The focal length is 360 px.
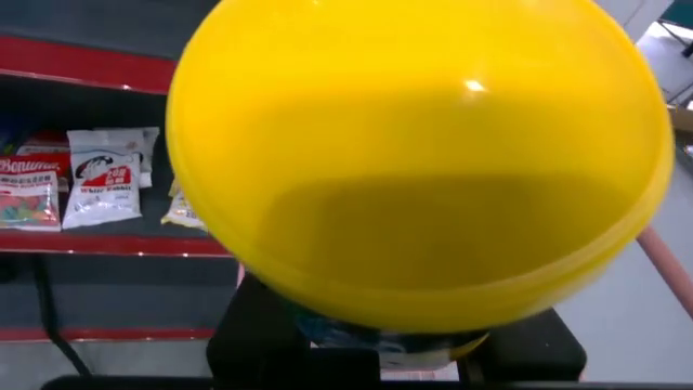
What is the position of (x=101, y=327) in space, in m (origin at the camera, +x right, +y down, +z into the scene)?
(-0.644, 0.347, 0.953)

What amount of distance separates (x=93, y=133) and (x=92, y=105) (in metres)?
0.095

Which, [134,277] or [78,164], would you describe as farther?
[134,277]

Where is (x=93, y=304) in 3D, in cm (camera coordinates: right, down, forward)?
(-67.8, 29.2, 97.3)

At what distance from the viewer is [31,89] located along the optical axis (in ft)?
2.524

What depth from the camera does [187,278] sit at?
3.438 ft

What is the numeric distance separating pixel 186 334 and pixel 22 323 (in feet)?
1.330

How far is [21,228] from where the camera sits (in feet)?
2.220

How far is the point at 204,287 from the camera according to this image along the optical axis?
1.043 metres

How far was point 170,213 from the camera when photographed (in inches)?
29.04

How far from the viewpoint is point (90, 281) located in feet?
3.286

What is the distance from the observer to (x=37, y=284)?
3.217ft

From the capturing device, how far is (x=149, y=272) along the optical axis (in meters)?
1.040

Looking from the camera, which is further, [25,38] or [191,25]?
[191,25]

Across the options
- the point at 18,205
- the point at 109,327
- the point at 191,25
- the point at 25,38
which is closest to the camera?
the point at 25,38

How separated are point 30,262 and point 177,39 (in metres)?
0.946

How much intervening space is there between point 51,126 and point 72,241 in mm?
326

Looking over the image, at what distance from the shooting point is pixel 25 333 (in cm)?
92.8

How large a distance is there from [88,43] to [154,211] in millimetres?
418

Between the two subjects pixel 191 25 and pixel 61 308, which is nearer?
pixel 191 25

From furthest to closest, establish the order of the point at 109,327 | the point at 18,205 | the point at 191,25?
the point at 109,327
the point at 18,205
the point at 191,25

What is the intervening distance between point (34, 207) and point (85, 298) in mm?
403

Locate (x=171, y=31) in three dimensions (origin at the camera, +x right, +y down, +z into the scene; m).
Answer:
(-0.222, -0.217, 0.462)
